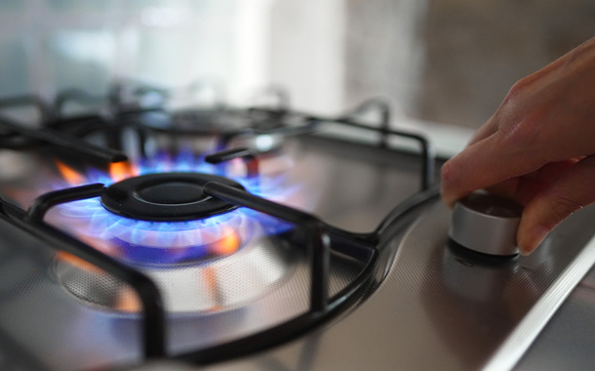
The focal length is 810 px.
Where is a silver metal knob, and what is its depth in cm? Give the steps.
Location: (486, 223)
Edge pixels: (452, 215), (516, 231)
Size in the image = sqrt((516 - 452)**2 + (231 - 215)**2) = 66 px
Actual size ~ 3.5 cm
Distance = focal length * actual size / size in the image = 810 * 3.5 / 66 = 43.0 cm
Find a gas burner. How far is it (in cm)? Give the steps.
Location: (186, 281)
Edge pixels: (67, 289), (290, 271)
Size in the image = sqrt((290 - 67)**2 + (289 - 271)**2) = 224 px
Actual size ~ 11.2 cm
Distance = focal length * actual size / size in the image = 810 * 11.2 / 224 = 40.5 cm
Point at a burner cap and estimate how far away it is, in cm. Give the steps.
Location: (166, 197)
Edge pixels: (102, 198), (243, 188)
Size in the image = sqrt((243 - 102)**2 + (198 - 188)**2) = 141 px
Actual size ~ 7.7 cm
Distance = focal length * actual size / size in the image = 810 * 7.7 / 141 = 44.2 cm
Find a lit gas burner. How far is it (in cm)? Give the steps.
Location: (174, 236)
Edge pixels: (49, 219), (289, 252)
Size in the image = sqrt((289 - 49)**2 + (252 - 219)**2) = 242 px
Actual size ~ 12.7 cm
Distance = focal length * actual size / size in the image = 810 * 12.7 / 242 = 42.5 cm
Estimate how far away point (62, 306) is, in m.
0.389
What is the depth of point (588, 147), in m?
0.396
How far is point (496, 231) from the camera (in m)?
0.429
